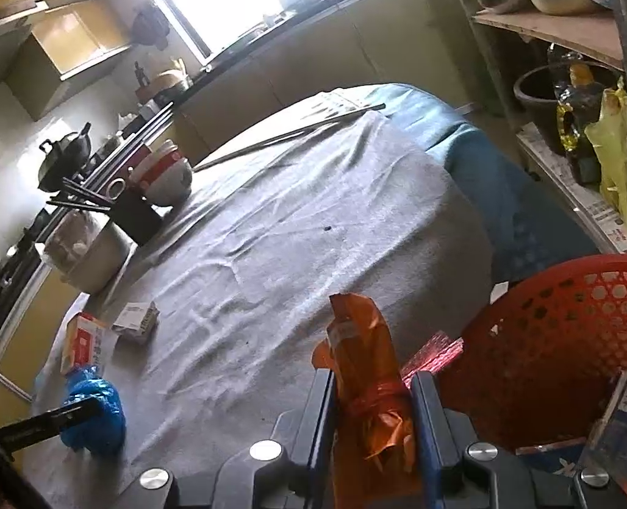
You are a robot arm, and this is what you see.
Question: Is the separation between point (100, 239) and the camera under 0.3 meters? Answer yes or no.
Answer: no

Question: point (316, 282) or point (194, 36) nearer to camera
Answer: point (316, 282)

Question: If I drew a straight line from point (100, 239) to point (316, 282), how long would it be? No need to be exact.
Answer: around 0.56 meters

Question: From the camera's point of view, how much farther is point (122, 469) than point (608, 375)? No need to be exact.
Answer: around 0.04 meters

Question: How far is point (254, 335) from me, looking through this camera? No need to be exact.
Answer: around 0.28 meters

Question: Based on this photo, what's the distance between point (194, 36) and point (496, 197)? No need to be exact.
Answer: around 2.28 meters

